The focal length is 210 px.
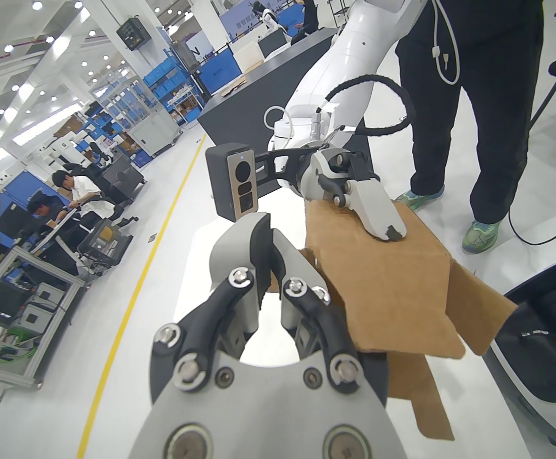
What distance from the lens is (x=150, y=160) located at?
4858 millimetres

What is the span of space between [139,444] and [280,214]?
0.565 m

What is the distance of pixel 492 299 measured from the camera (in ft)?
0.298

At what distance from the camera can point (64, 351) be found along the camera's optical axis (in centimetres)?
191.7

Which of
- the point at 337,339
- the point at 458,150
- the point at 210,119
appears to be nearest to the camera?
the point at 337,339

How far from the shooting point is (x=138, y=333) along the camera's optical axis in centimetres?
156.0

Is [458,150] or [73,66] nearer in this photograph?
[458,150]

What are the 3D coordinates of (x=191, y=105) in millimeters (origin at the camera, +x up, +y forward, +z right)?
(2991, 4796, -1884)

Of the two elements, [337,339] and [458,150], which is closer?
[337,339]

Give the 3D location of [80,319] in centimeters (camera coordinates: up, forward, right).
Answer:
(-95.3, 214.5, -210.1)

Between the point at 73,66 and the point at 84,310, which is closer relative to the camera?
the point at 84,310

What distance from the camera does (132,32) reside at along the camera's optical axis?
12.583 feet

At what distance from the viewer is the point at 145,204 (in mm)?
3361

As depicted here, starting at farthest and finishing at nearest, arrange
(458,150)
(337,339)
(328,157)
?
(458,150), (328,157), (337,339)

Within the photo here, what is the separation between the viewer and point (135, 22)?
12.229 ft

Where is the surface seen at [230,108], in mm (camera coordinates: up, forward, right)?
(570, 940, -189)

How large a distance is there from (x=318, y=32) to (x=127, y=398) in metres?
2.350

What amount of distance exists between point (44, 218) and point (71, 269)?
0.713 meters

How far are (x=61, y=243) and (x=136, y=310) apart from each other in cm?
144.9

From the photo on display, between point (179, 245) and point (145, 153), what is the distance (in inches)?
154.28

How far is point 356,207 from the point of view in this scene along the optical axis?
0.454 ft

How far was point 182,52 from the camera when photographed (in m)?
4.580

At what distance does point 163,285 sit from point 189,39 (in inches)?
250.16
